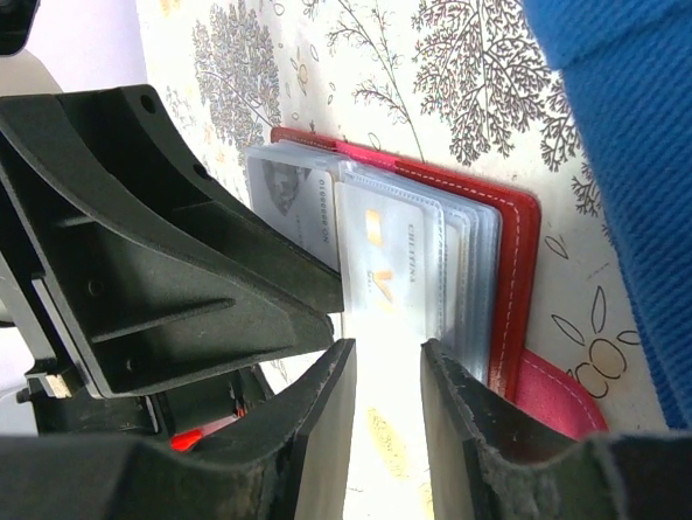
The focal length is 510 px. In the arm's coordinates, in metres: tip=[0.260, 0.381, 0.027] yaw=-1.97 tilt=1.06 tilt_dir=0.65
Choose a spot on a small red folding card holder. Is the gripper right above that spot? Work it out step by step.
Small red folding card holder: at (518, 207)
Going straight down, the gripper lands at: (451, 326)
Error right in the image ≈ 0.025 m
Error up in the image ≈ 0.044 m
Image right, in the arm's axes = (cos(yaw), sin(yaw)) = (cos(-1.97), sin(-1.97)) = (-0.389, -0.921)
Image up, in the arm's axes = (-sin(yaw), cos(yaw)) = (0.921, -0.389)
Move = error right × image right + error up × image up = 0.025 × (-0.389, -0.921) + 0.044 × (0.921, -0.389) = (0.031, -0.040) m
Goal = tip + move = (0.260, 0.381) + (0.031, -0.040) = (0.291, 0.341) m
Length of the move = √(0.031² + (-0.040)²) = 0.051 m
Lined up (within 0.02 m)? 0.051 ≥ 0.02, so no
